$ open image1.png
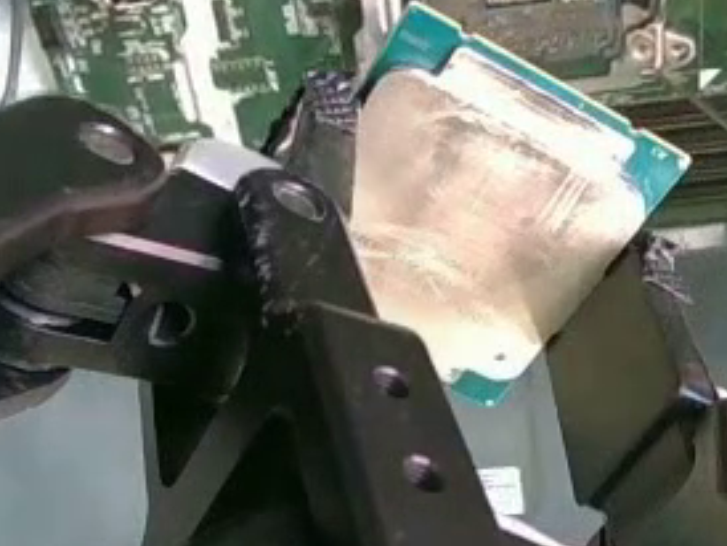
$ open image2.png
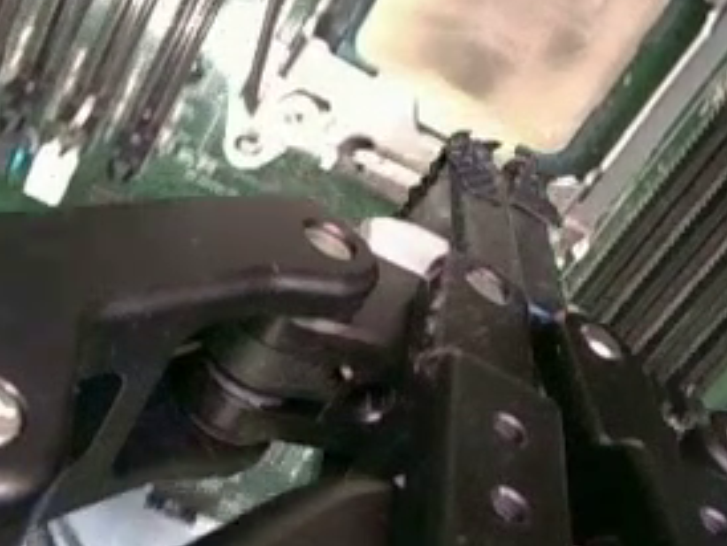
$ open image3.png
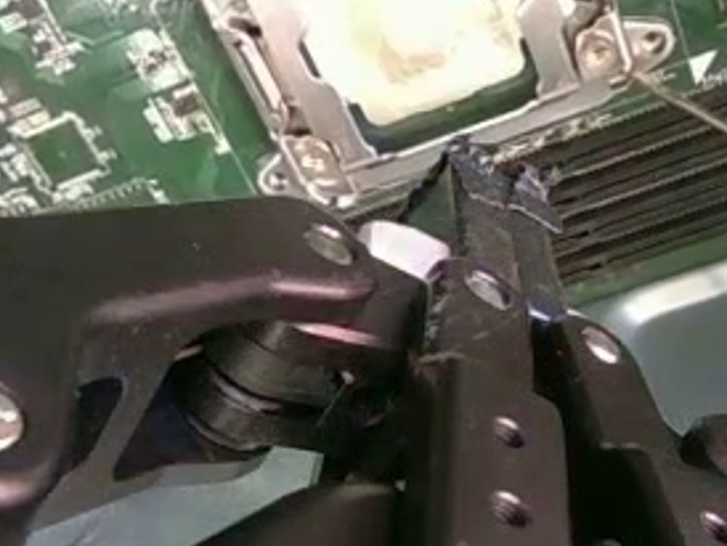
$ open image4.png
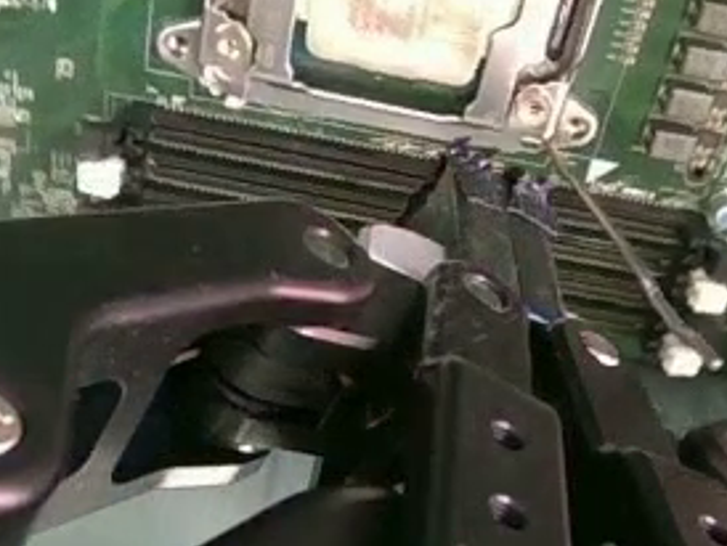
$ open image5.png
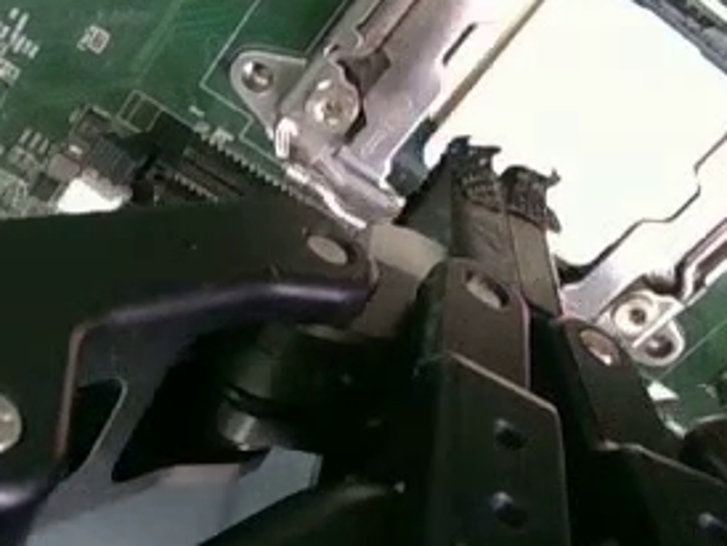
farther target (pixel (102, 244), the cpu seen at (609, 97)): The cpu seen at (609, 97)
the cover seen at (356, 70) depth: 6.8 inches
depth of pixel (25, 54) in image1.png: 13.4 inches
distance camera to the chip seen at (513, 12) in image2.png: 6.9 inches
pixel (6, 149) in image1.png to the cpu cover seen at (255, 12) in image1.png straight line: 8.9 inches
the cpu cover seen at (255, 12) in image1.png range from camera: 12.3 inches
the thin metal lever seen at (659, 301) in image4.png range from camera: 10.0 inches
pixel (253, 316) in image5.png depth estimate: 4.0 inches
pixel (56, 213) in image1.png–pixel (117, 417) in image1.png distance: 9.2 inches
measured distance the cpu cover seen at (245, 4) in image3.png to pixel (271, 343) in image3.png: 5.6 inches
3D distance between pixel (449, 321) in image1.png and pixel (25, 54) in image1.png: 9.2 inches
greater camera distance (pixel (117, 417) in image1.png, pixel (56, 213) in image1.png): Pixel (117, 417) in image1.png
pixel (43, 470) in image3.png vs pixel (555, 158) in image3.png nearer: Pixel (43, 470) in image3.png
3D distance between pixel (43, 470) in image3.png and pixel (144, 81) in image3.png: 7.4 inches
